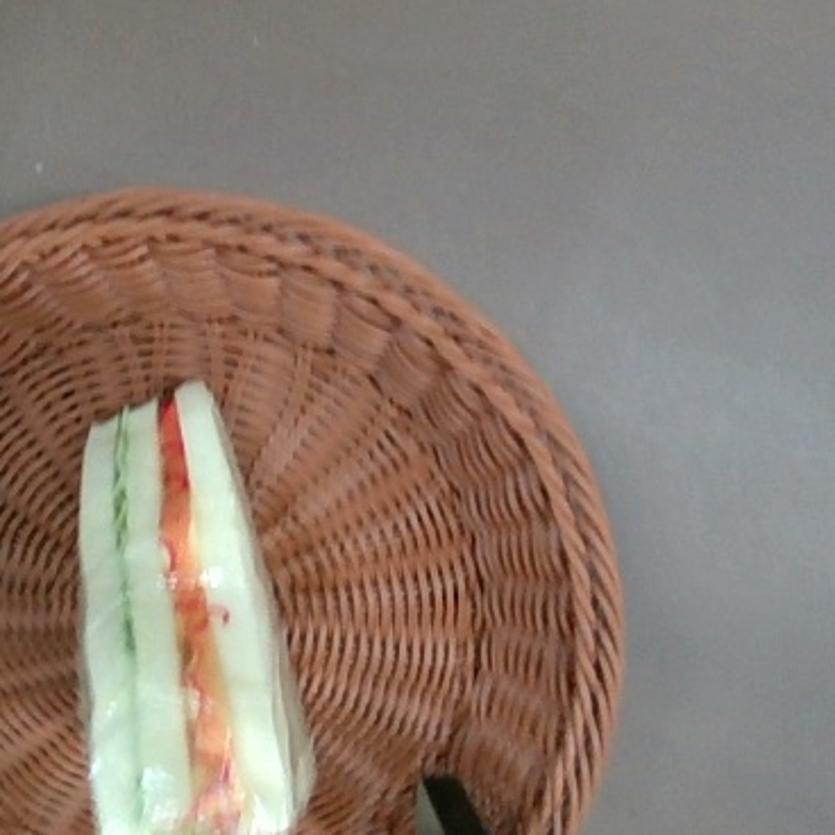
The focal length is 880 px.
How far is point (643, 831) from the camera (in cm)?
34.4
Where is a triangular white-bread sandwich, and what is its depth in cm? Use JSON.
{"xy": [203, 768], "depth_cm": 22.1}
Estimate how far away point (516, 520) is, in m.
0.293
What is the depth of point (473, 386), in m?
0.271
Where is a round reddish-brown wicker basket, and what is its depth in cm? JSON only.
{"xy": [441, 554], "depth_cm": 31.9}
